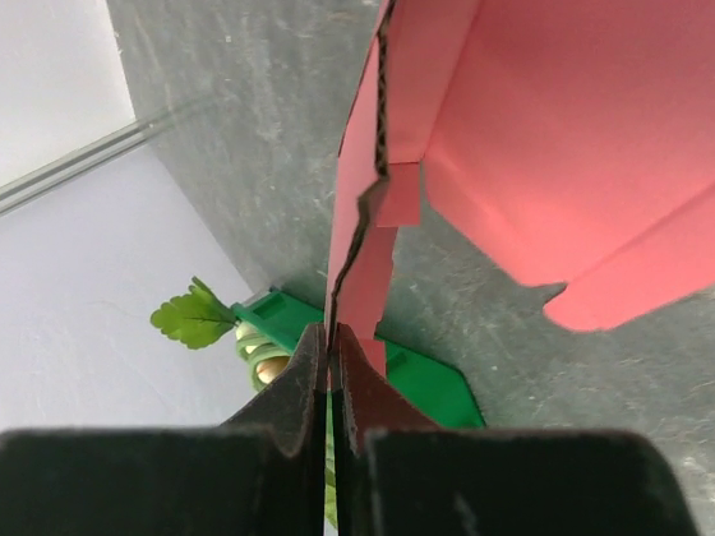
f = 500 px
Of the box seen at [556, 133] and the spot at pixel [74, 530], the camera is closer to the spot at pixel [74, 530].
The real-world distance between the spot at pixel [107, 68] and the box seen at [556, 133] is approximately 0.671 m.
Seen from the camera, the spot at pixel [1, 503] lies at a depth of 0.030 m.
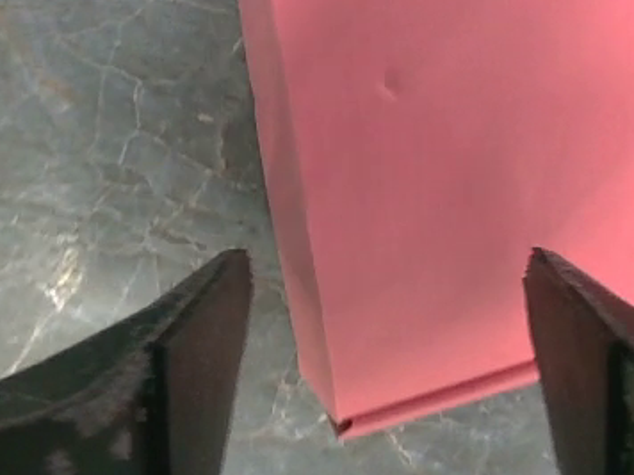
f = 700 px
The real-world distance between the spot at pixel [371, 121] and the paper box seen at [453, 93] is approximately 0.017 m.
Seen from the camera, the paper box seen at [453, 93] lies at a depth of 0.130 m.
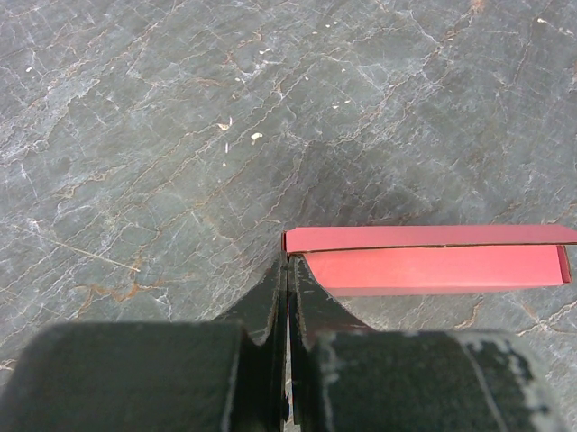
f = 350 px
The real-world distance between the spot at pixel [245, 131] and the paper box seen at [434, 261] is approximately 0.165 m.
Seen from the camera, the paper box seen at [434, 261] lies at a depth of 0.152 m.
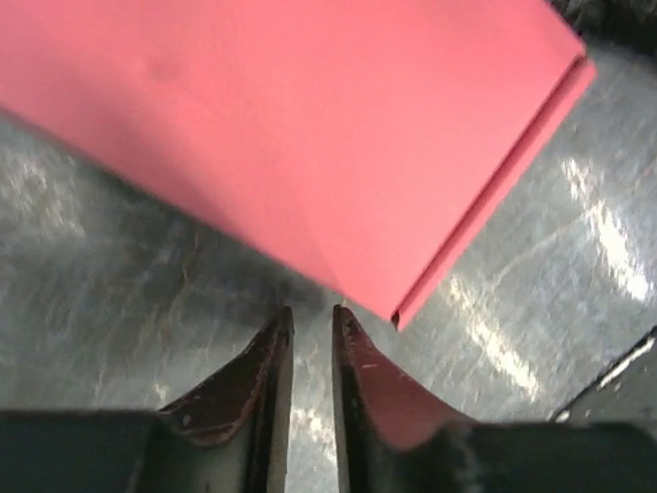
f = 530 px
The real-world distance between the box seen at [243, 104] and the spot at pixel [569, 458] is approximately 0.086 m.
Seen from the camera, the spot at pixel [612, 249] lies at a depth of 0.185 m.
